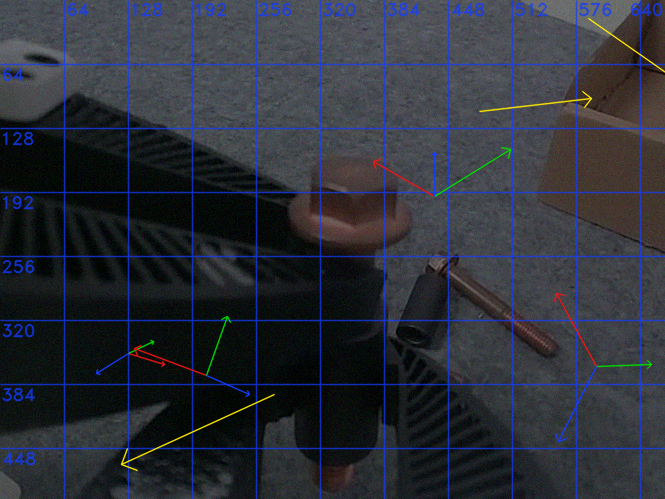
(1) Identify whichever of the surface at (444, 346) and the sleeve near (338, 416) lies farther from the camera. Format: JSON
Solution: {"answer": "surface at (444, 346)"}
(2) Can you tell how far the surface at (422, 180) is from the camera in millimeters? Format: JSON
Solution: {"answer_mm": 359}
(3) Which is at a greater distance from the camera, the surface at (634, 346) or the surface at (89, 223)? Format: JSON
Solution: {"answer": "surface at (634, 346)"}
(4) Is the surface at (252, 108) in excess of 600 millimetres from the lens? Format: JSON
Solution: {"answer": false}
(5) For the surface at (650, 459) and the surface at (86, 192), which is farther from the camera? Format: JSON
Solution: {"answer": "surface at (650, 459)"}
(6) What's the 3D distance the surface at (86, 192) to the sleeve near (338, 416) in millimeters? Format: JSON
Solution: {"answer_mm": 64}
